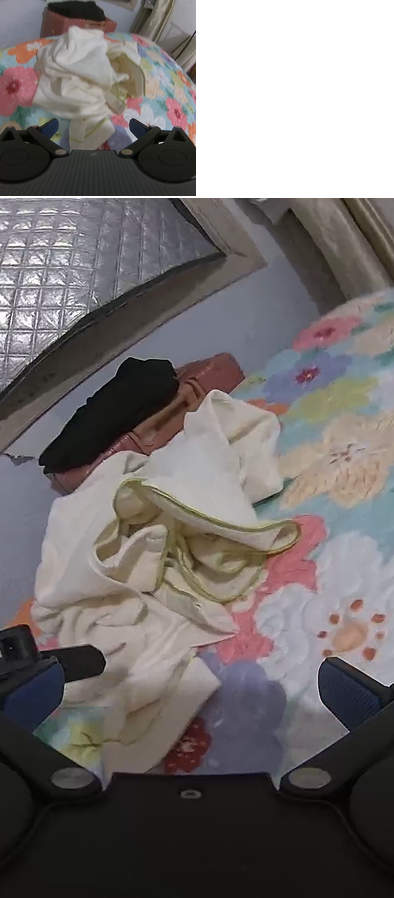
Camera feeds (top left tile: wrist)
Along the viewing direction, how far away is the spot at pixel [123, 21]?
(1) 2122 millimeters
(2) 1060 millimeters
2
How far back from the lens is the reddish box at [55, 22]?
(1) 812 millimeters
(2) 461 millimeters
2
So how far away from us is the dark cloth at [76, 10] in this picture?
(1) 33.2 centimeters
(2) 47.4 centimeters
2
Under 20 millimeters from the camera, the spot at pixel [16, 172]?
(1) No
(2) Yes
1
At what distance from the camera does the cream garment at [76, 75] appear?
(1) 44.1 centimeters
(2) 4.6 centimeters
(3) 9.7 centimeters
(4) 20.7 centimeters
4
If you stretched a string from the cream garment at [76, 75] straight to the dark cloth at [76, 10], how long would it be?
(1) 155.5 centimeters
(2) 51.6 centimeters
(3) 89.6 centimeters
2
